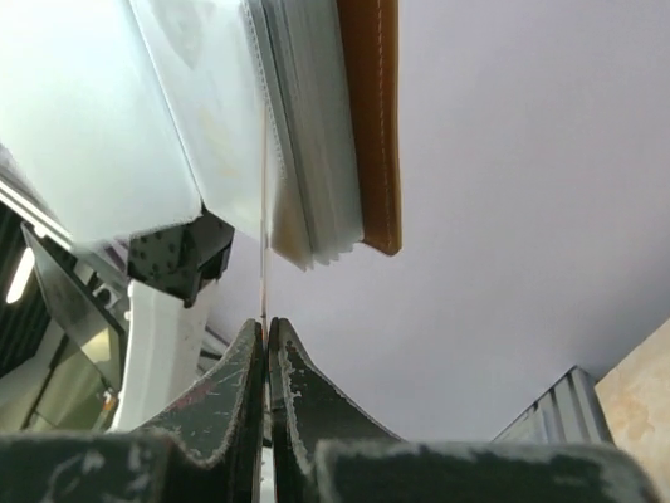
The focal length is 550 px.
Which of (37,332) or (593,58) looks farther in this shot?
(37,332)

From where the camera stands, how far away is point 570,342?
696 mm

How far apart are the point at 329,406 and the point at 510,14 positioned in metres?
0.609

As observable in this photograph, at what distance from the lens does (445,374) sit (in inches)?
29.66

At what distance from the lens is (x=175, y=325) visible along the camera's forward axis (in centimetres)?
41.4

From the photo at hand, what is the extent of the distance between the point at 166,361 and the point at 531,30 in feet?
1.640

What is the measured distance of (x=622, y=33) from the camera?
22.73 inches

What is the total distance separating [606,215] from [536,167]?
3.71 inches

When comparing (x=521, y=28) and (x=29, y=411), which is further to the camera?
(x=29, y=411)

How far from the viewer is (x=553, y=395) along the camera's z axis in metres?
0.709

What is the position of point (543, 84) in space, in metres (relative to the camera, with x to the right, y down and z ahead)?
(0.224, -0.181, 0.610)

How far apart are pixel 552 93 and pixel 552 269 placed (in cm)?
20.4

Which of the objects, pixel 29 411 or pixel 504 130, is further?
pixel 29 411

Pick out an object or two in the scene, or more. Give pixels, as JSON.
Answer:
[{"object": "clear pockets", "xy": [229, 98]}]

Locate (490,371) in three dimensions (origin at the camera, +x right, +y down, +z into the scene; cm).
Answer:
(20.3, 15.8, 73.5)

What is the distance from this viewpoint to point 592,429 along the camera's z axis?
23.39 inches

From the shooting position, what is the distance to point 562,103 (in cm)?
61.2

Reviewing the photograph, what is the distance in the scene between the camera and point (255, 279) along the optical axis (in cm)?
76.9
